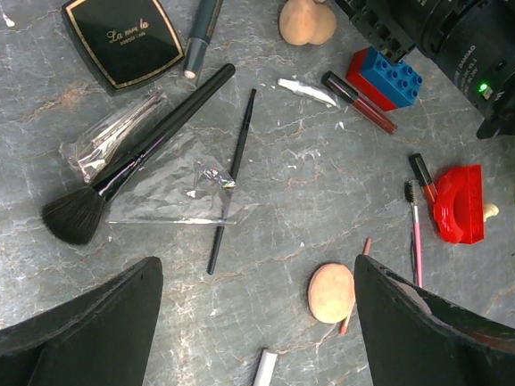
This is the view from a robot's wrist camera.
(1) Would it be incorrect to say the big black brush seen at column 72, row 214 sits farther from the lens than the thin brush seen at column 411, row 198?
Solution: Yes
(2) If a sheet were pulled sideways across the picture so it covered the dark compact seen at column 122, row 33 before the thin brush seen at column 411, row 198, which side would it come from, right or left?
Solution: Left
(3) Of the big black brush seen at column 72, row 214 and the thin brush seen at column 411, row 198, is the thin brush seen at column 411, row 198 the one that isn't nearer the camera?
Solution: Yes
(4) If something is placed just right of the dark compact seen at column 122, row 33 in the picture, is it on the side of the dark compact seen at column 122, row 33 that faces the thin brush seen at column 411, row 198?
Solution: Yes
